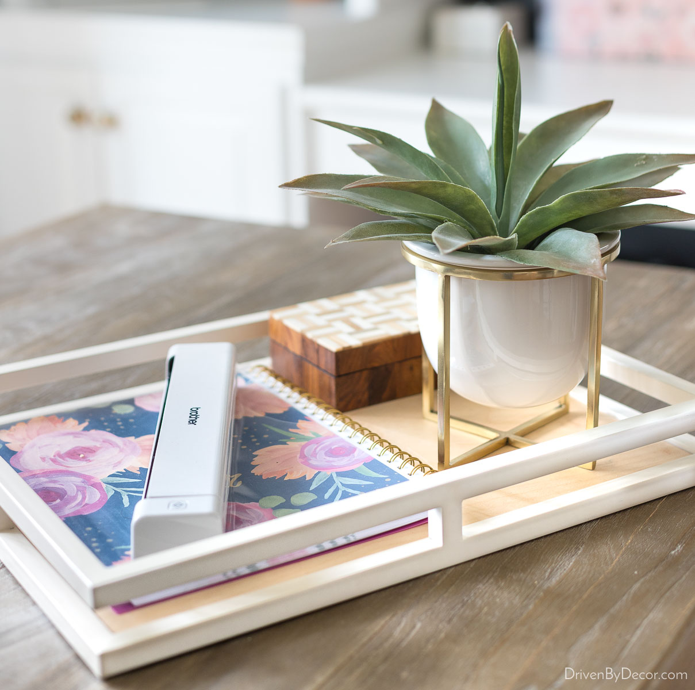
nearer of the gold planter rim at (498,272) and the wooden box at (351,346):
The gold planter rim.
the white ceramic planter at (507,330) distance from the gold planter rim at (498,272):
51 mm.
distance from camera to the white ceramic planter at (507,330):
976 mm.
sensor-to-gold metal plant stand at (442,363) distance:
995 mm.
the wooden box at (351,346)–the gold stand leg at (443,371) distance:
125 mm.
